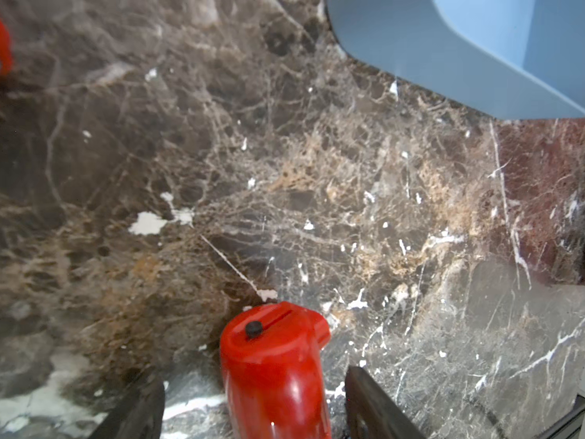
Measured at the fingertips, my distance to the blue-grey storage box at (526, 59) is 0.257 m.
